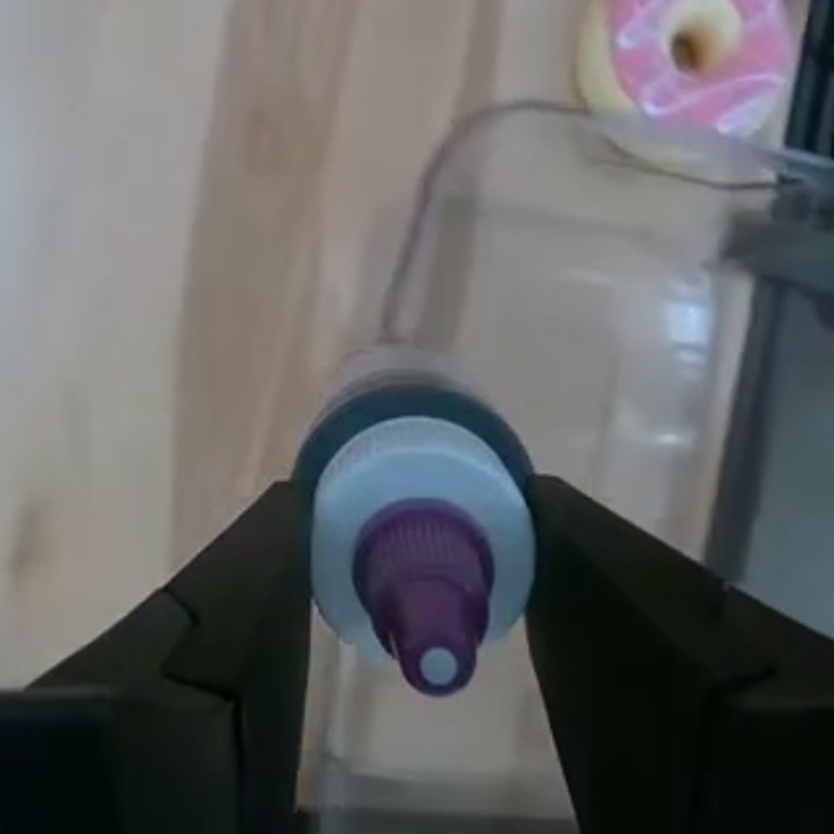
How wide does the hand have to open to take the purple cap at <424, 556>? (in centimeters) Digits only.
1.4
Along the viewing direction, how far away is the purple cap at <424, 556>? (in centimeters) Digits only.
9.2
